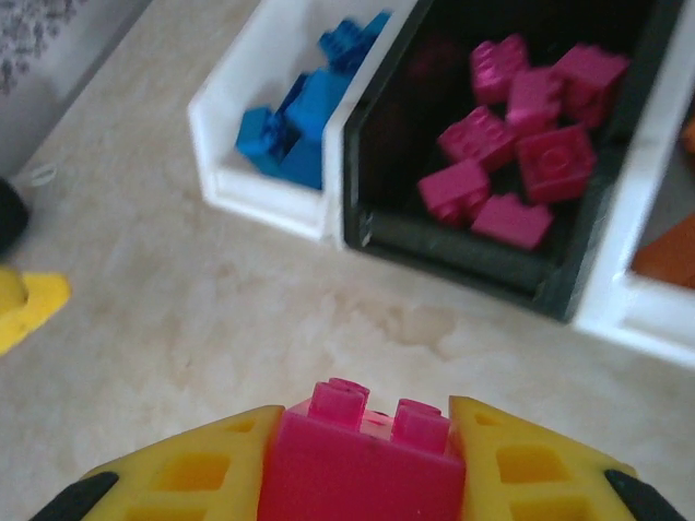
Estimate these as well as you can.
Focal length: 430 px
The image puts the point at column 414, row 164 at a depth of 0.246 m.
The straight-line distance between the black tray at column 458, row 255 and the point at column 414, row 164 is 0.070 m.
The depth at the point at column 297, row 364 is 0.254 m.
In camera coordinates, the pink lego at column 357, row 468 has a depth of 0.067 m.
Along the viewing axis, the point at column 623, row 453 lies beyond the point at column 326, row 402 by 0.103 m.
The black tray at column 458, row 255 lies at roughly 0.202 m from the camera.
